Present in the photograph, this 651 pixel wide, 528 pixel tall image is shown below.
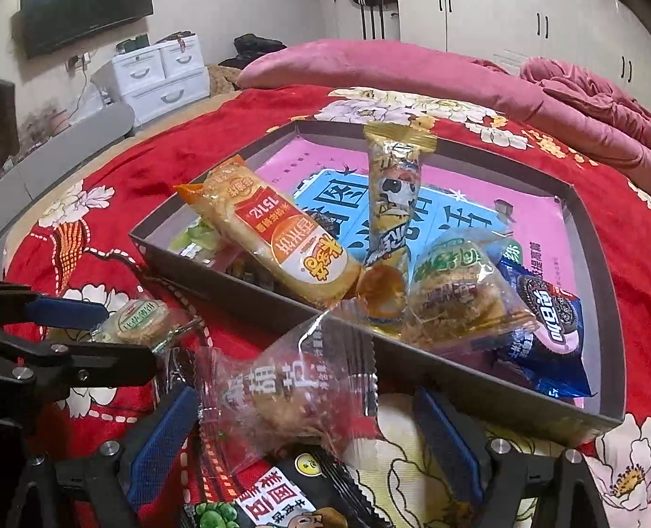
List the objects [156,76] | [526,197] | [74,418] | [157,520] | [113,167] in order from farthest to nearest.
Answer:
1. [156,76]
2. [113,167]
3. [526,197]
4. [74,418]
5. [157,520]

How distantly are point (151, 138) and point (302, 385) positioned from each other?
1.645 ft

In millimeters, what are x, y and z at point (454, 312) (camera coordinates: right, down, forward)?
(52, 18, 109)

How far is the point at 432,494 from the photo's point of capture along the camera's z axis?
8.0 cm

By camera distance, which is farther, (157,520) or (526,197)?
(526,197)

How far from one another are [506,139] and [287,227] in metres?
0.323

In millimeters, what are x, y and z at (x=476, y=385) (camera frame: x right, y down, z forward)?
(58, 43, 92)

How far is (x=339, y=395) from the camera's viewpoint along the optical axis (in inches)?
3.73

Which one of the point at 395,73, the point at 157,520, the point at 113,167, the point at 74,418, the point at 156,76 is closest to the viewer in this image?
the point at 157,520

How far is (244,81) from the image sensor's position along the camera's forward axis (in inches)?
29.62

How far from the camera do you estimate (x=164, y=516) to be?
0.072 m

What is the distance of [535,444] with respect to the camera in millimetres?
84

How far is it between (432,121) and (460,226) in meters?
0.209

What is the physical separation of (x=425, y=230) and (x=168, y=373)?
0.579ft

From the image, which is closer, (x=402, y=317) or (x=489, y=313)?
(x=489, y=313)

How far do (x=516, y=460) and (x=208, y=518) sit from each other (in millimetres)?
100

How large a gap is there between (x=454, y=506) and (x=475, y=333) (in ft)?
0.231

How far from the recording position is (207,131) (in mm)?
399

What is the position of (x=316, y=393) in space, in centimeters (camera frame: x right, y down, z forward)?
(-0.3, 4.4, 9.2)

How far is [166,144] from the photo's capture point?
382mm

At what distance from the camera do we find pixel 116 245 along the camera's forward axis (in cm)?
19.5

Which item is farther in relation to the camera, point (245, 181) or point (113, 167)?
point (113, 167)

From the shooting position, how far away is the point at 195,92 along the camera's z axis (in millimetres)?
1313
